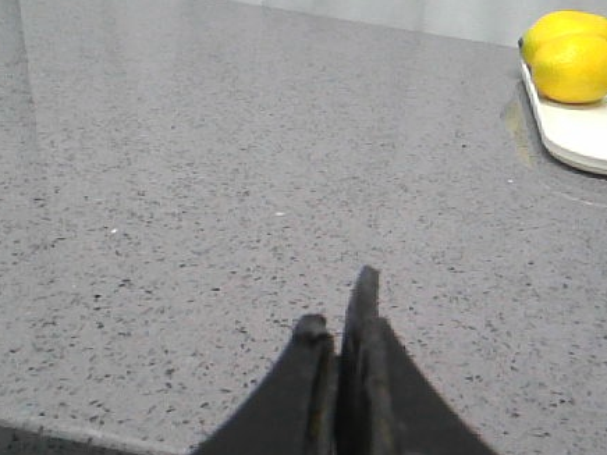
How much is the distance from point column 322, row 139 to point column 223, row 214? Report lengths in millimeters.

~122 mm

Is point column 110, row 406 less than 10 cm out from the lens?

no

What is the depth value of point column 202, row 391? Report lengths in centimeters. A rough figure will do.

~22 cm

